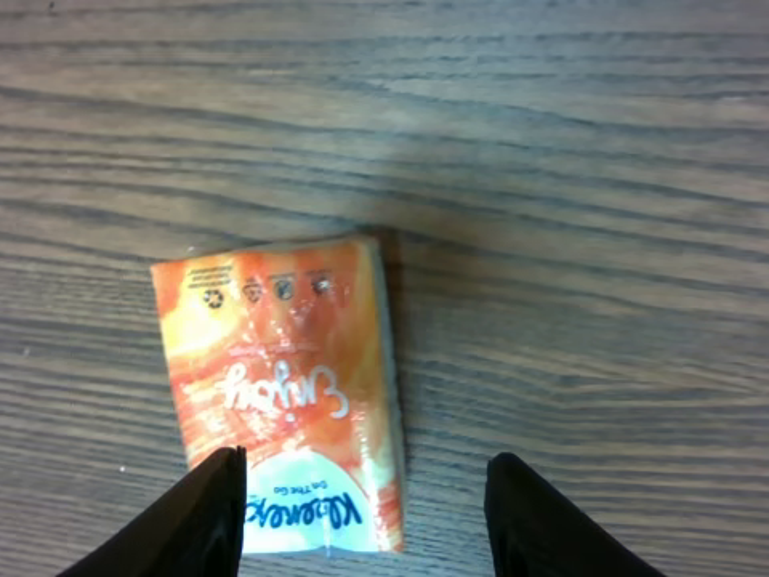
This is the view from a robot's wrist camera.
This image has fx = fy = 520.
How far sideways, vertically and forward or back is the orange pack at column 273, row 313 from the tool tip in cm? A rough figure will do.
Left 2 centimetres / up 2 centimetres / forward 3 centimetres.

